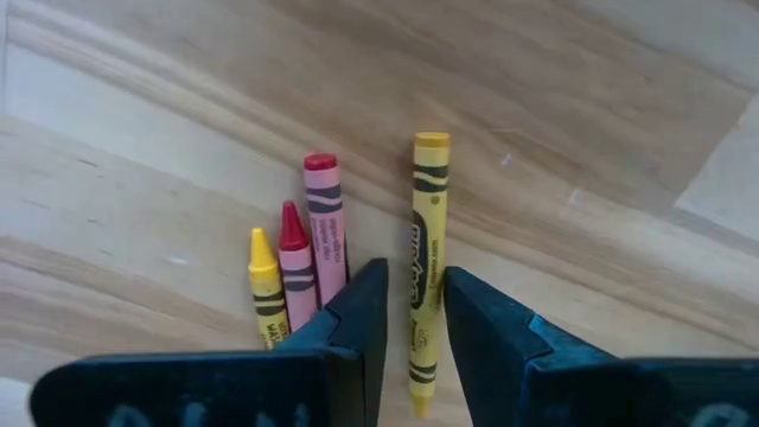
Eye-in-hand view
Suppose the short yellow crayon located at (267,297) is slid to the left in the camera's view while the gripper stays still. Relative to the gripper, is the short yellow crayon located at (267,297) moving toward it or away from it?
away from it
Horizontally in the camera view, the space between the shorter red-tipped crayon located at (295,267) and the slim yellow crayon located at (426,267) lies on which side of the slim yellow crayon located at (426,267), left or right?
left
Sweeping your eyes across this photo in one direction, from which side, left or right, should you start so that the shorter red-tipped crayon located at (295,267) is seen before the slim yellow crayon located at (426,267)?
left
